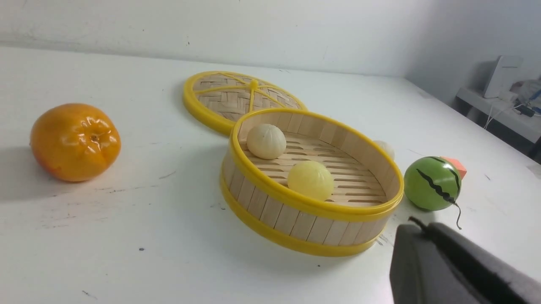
The spot at column 46, row 236 or the spot at column 401, row 44, which one's closer? Answer in a sentence.
=> In the depth comparison of the spot at column 401, row 44 and the spot at column 46, row 236, the closer one is the spot at column 46, row 236.
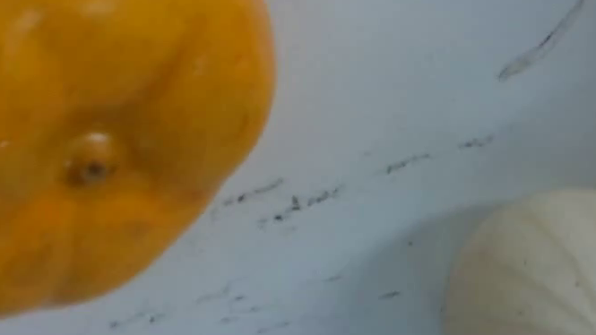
The spot at column 125, row 140 or the spot at column 319, row 43, which one's closer? Answer in a sentence.
=> In the depth comparison of the spot at column 319, row 43 and the spot at column 125, row 140, the closer one is the spot at column 125, row 140.
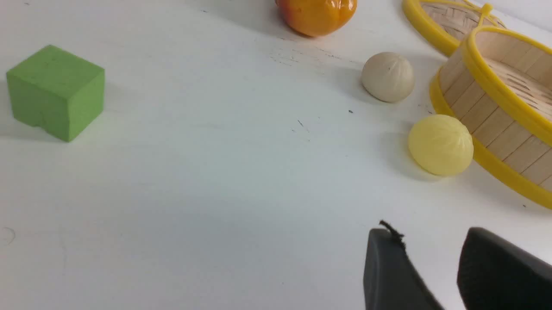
The spot at column 224, row 151 or the spot at column 520, row 158, which one's closer? Answer in a sentence.
=> In the depth comparison of the spot at column 520, row 158 and the spot at column 224, row 151, the closer one is the spot at column 224, row 151.
